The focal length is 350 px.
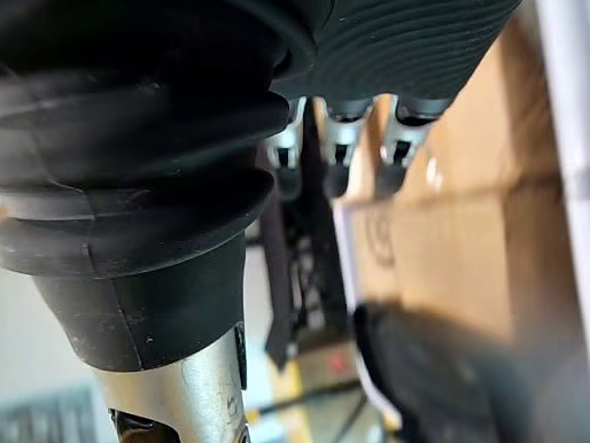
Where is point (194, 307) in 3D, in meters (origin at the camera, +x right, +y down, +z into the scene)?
(-0.021, 0.018, 0.073)

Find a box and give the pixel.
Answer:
(472, 232)

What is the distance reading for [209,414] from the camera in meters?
0.088

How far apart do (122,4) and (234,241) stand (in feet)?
0.145

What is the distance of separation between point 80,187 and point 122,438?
0.069 metres

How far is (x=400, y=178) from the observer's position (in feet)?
0.608

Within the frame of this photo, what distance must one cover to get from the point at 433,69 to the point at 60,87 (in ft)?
0.263

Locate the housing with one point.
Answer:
(450, 404)

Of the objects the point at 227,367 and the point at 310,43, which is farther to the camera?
the point at 227,367

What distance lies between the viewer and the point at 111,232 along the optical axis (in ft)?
0.185

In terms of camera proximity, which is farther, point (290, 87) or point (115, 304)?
point (290, 87)

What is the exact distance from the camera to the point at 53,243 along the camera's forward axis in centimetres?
5.6

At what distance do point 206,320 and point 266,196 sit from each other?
3.1 centimetres

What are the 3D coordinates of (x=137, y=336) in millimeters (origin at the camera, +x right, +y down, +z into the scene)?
(-33, 24, 70)

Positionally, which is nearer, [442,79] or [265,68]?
[265,68]

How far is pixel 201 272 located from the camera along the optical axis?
0.070 m

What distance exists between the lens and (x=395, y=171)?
0.180 metres

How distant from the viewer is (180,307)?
2.79 inches

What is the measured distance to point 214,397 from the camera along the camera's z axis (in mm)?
87
